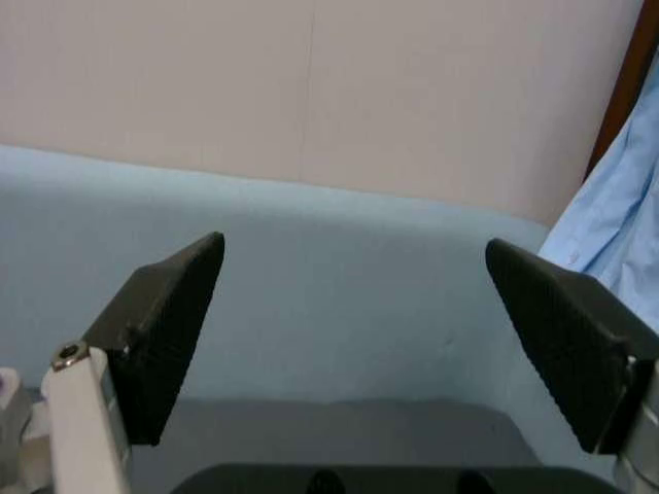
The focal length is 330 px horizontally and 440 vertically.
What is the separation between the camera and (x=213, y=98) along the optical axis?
67.2 centimetres

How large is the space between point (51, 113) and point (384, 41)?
0.666 metres

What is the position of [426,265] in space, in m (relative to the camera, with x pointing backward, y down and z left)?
(-0.790, 0.029, -0.237)

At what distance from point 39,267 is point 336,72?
0.693m

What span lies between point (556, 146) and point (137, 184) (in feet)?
3.146

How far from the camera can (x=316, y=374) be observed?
83.4 centimetres

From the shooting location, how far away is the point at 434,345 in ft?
2.785

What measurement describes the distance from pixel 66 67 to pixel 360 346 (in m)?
0.751

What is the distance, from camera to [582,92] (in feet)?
2.566

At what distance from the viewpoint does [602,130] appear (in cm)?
82.2

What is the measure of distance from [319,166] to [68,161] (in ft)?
1.643

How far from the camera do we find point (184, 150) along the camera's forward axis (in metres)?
0.689

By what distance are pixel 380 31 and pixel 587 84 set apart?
1.692 ft

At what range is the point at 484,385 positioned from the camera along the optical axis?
90.3 centimetres

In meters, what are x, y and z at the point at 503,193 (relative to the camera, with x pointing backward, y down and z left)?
(-0.817, -0.101, -0.434)

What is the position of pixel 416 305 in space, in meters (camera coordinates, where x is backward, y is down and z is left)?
(-0.812, 0.103, -0.219)

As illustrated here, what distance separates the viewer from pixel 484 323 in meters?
0.847

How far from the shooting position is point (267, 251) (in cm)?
73.9
